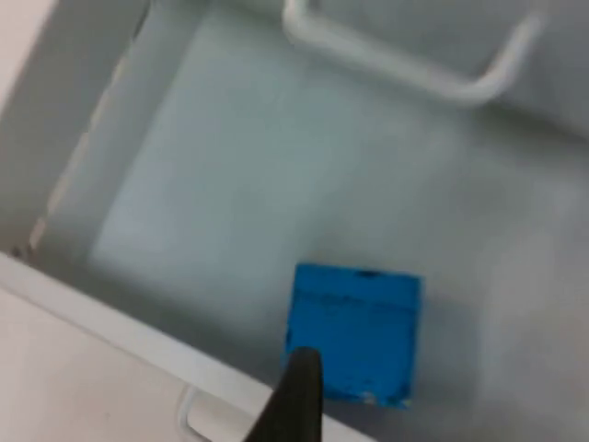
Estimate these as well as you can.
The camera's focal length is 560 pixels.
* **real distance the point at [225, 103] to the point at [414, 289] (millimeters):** 146
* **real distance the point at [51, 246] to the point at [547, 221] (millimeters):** 253
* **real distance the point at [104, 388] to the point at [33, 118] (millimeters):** 134
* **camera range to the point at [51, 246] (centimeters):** 30.0
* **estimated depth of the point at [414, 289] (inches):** 8.9
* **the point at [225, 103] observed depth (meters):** 0.300
